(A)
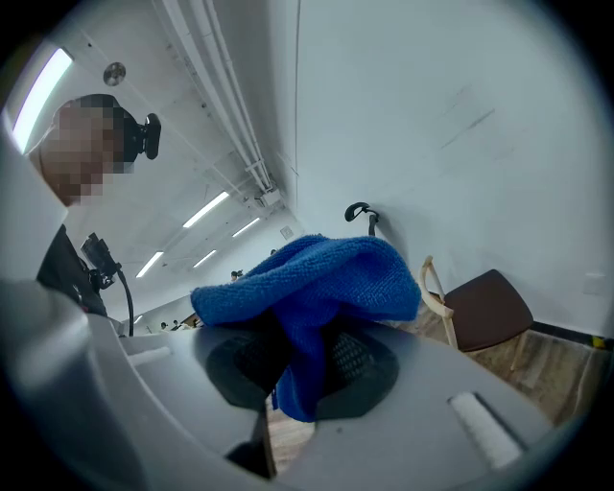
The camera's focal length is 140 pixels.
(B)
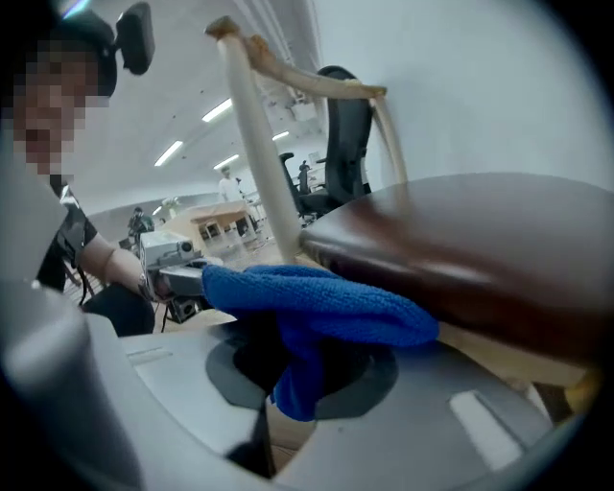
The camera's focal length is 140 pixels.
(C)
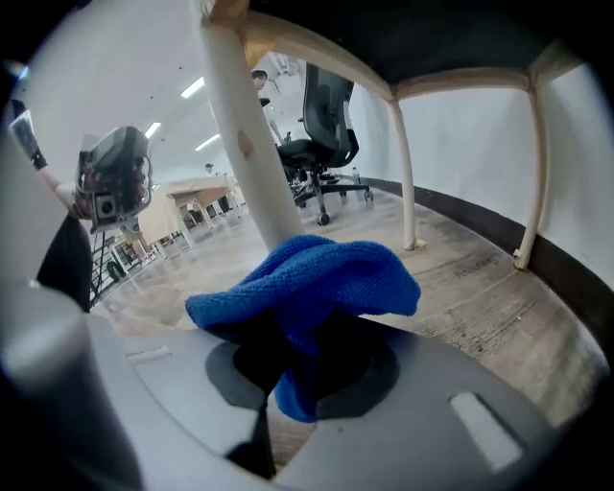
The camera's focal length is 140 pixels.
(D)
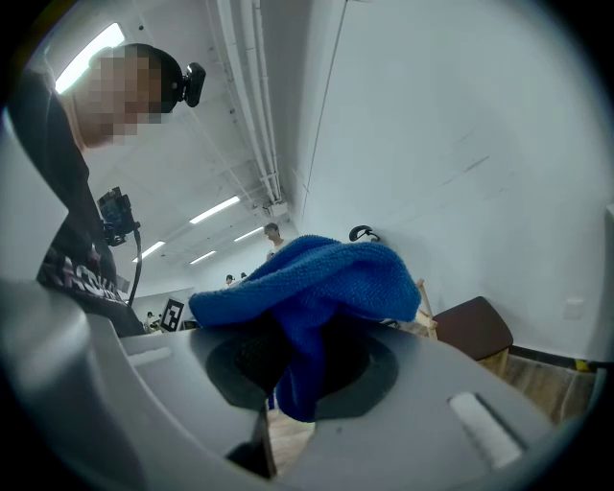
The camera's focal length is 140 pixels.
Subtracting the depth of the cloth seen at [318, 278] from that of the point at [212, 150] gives 2113 millimetres.
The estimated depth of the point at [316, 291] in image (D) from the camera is 73 millimetres.
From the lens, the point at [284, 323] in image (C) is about 82 millimetres away.
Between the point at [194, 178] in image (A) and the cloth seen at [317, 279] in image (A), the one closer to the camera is the cloth seen at [317, 279] in image (A).
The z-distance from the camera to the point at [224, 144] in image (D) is 2222 millimetres.
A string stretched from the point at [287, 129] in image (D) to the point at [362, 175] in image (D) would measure 1773 millimetres.
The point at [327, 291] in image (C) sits 77 millimetres from the camera.
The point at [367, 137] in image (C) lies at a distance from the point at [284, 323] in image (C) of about 1311 millimetres.
